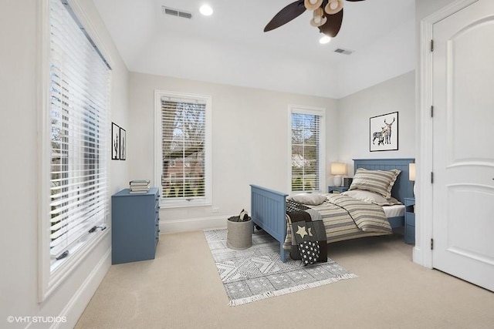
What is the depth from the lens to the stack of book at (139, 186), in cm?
273.4
